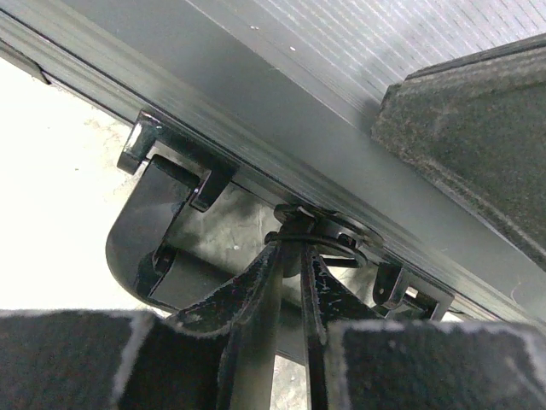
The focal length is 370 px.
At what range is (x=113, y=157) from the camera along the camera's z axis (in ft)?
0.53

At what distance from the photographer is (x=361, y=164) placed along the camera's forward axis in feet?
0.30

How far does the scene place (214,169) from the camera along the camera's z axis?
131 millimetres

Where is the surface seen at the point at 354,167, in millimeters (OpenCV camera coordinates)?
(21, -9, 93)

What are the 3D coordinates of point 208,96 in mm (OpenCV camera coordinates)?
(-15, -25, 86)

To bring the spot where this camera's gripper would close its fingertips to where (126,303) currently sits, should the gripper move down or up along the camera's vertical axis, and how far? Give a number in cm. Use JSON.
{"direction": "down", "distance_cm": 2.4}

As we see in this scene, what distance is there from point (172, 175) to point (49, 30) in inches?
2.06

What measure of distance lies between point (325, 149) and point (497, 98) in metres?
0.04

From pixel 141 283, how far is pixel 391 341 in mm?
133

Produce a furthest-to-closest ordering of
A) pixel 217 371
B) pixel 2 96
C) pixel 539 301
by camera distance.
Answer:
pixel 2 96, pixel 539 301, pixel 217 371

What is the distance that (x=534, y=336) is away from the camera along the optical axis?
0.03 meters

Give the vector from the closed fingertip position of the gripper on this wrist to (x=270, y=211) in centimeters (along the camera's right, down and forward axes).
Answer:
(-0.9, -1.5, 3.6)

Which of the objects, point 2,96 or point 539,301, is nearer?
point 539,301

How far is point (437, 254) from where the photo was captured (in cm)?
11.3

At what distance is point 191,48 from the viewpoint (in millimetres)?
79

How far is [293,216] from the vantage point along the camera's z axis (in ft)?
0.48

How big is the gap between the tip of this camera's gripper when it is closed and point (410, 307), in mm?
68

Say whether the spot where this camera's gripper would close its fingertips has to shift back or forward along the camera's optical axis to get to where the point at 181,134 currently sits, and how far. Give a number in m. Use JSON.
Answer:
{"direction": "back", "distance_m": 0.024}

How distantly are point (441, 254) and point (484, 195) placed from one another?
46 millimetres

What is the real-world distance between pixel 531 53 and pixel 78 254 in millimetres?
163

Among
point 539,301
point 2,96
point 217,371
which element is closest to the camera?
point 217,371

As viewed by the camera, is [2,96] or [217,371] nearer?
[217,371]

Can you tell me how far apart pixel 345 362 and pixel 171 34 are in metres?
0.07

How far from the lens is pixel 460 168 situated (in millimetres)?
71

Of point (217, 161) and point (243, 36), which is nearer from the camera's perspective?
point (243, 36)

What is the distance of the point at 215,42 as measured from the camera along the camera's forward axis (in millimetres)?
77

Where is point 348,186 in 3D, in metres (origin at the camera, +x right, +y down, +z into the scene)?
(0.020, -0.005, 0.098)
